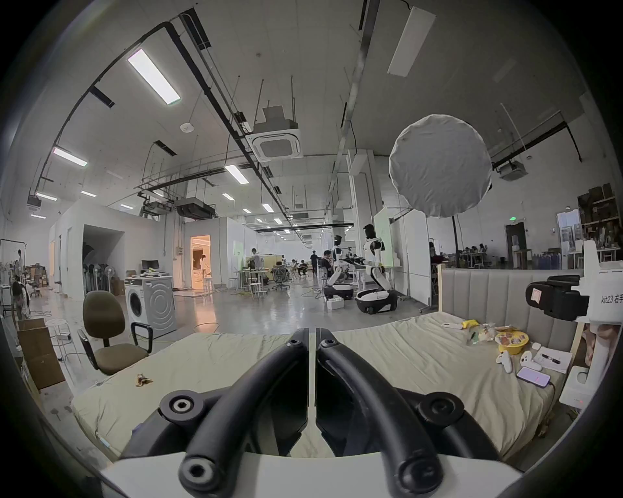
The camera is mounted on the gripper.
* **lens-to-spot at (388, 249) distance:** 13.0 ft
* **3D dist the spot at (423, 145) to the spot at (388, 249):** 10.5 ft
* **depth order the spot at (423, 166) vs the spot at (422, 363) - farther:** The spot at (423, 166)
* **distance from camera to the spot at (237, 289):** 21.5 ft
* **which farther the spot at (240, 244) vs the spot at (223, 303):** The spot at (240, 244)
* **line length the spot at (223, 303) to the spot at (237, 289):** 7.1 ft
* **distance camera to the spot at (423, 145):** 3.4 ft
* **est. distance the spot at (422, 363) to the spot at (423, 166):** 4.2 ft
